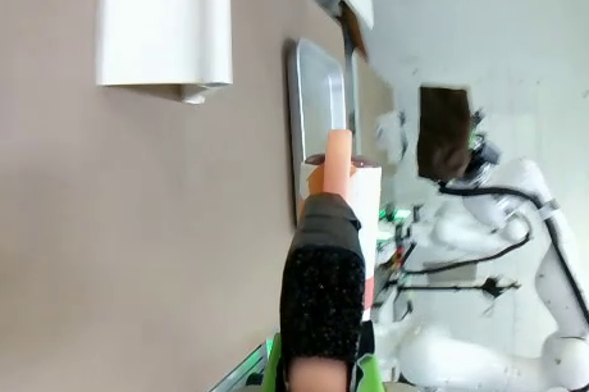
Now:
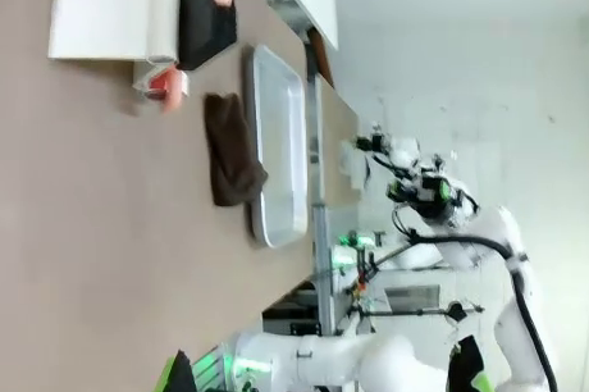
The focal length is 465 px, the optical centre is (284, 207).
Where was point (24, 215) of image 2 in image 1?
[85, 246]
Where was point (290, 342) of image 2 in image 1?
hidden
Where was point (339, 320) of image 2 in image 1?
[377, 295]
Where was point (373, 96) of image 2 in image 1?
[408, 68]
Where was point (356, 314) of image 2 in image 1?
[393, 288]
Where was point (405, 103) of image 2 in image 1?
[440, 75]
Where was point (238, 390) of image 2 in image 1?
hidden
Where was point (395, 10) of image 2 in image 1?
out of view
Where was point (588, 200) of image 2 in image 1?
out of view
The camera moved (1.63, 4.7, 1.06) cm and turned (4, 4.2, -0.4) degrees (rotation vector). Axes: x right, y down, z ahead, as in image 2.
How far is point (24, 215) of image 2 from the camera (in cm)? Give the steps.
In image 1: (85, 246)
Lens distortion: too large to triangulate
Depth by eye ~ 32.0 cm
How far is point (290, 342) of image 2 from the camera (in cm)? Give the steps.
In image 1: hidden, so can't triangulate
Depth by eye ~ 100.6 cm
